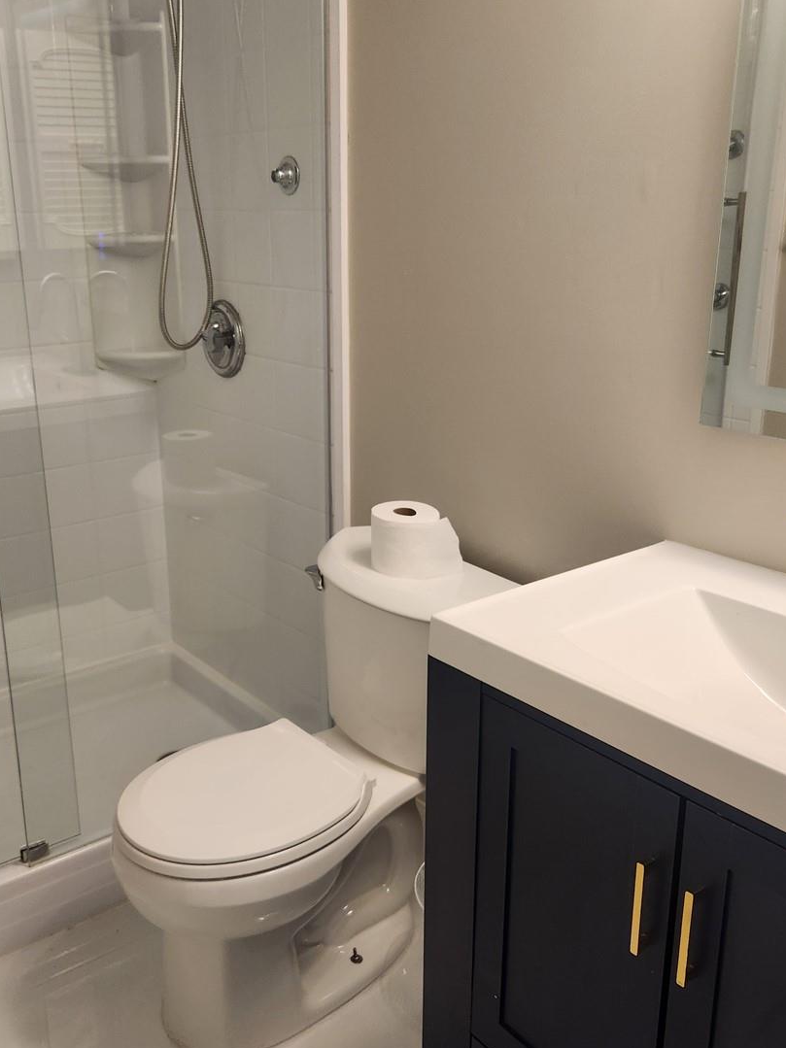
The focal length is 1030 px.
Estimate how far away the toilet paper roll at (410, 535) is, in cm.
179.5
